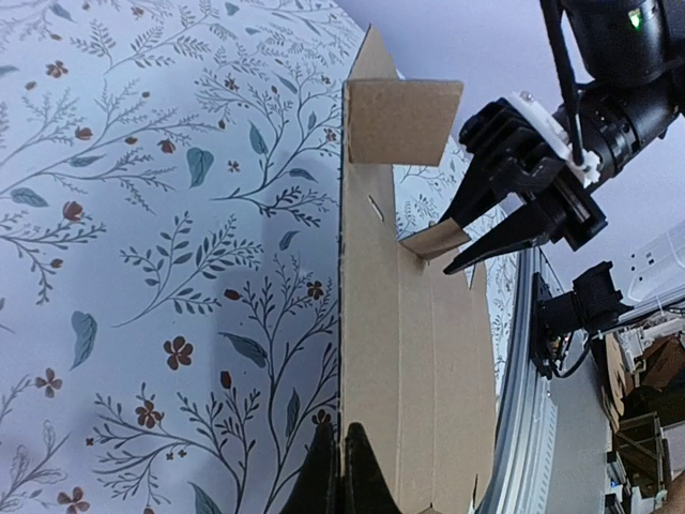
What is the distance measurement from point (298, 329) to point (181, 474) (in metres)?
0.113

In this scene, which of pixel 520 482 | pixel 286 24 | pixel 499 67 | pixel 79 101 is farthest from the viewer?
pixel 499 67

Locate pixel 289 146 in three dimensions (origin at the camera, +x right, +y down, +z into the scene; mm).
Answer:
(-41, -86, 289)

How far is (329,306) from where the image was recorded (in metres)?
0.249

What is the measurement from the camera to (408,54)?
0.568 m

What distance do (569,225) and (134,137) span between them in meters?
0.274

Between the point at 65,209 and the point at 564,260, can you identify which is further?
the point at 564,260

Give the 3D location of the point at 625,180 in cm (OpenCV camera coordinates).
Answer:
(53.6, -13.2, 53.0)

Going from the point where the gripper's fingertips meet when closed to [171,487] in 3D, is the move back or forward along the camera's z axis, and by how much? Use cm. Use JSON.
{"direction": "forward", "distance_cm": 4.3}

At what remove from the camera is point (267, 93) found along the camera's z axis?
29.9cm

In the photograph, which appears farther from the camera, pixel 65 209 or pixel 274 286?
pixel 274 286

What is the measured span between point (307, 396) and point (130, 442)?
10.7 centimetres

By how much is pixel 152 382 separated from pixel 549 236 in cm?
23.0

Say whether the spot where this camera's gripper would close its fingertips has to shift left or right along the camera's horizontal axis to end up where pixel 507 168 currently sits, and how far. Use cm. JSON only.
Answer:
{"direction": "right", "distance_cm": 6.3}

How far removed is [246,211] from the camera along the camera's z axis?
234 millimetres

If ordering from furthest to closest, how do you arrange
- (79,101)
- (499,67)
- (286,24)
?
(499,67) → (286,24) → (79,101)

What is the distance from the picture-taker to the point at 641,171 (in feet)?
1.663

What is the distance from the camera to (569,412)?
48.4 centimetres

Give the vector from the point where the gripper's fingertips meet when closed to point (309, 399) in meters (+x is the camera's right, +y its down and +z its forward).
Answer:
(-0.018, 0.037, 0.115)

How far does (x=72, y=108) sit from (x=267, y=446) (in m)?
0.231

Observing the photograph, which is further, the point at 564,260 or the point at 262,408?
the point at 564,260

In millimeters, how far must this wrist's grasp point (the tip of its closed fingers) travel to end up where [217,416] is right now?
103

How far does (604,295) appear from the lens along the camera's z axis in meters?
0.412

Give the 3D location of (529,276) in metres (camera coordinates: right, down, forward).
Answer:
(0.323, 0.044, 0.563)

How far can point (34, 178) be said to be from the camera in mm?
145

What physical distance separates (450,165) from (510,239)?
1.105 ft

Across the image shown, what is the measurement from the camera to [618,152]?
0.553ft
